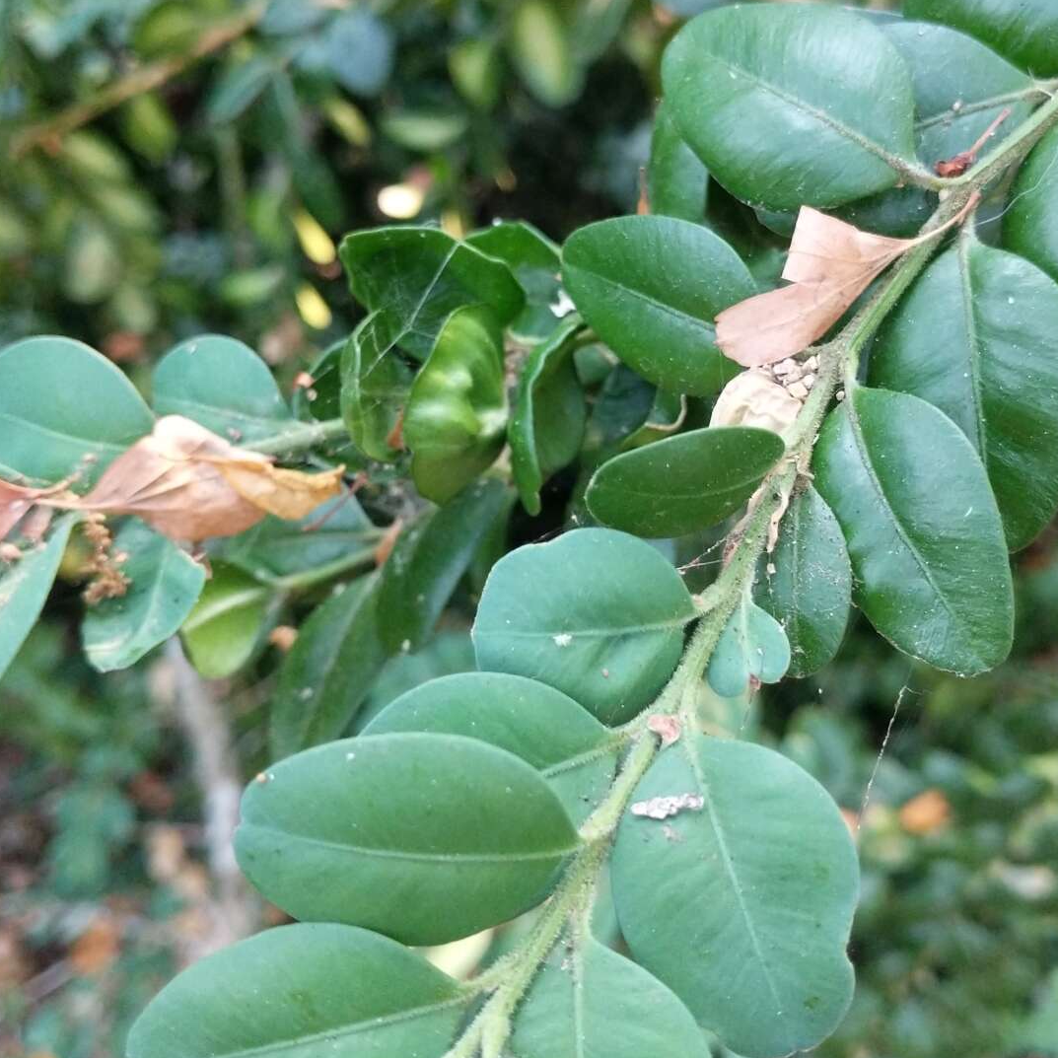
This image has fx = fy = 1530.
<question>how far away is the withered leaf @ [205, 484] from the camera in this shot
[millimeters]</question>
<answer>135 mm</answer>
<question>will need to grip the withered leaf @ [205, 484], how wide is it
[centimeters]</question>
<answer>0.9 cm</answer>
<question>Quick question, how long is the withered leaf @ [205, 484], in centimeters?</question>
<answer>2.1 cm</answer>
